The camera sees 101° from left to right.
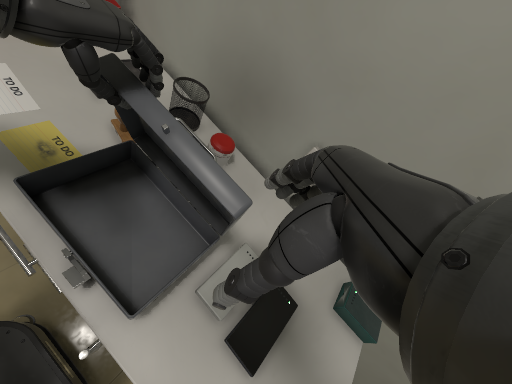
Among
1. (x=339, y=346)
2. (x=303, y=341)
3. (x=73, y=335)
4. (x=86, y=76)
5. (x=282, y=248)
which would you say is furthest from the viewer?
(x=73, y=335)

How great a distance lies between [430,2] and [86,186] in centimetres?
58.5

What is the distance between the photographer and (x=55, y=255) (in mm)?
309

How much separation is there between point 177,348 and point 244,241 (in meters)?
0.21

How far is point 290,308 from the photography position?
16.66 inches

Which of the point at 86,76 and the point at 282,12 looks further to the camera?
the point at 282,12

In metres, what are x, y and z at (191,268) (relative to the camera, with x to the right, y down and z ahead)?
(-0.117, 0.139, 0.385)

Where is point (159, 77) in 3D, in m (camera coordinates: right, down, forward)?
(-0.113, -0.135, 0.249)

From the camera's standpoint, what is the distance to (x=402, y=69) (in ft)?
1.06

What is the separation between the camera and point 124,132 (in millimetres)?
441

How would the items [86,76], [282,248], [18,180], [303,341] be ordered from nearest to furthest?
[282,248] → [86,76] → [18,180] → [303,341]

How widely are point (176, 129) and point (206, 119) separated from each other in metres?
0.38

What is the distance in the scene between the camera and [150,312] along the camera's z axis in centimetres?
32.6

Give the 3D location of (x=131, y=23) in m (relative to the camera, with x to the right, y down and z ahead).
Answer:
(-0.116, -0.158, 0.198)

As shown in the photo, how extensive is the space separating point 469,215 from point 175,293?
39.5 cm

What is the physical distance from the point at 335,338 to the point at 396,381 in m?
0.48

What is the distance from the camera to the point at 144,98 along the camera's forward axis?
0.24m

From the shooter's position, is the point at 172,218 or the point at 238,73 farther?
the point at 238,73

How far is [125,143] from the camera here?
1.280 ft

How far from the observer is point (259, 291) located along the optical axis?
0.332 ft

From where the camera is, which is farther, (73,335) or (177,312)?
(73,335)

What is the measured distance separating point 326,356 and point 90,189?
543 millimetres

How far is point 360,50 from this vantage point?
343 millimetres
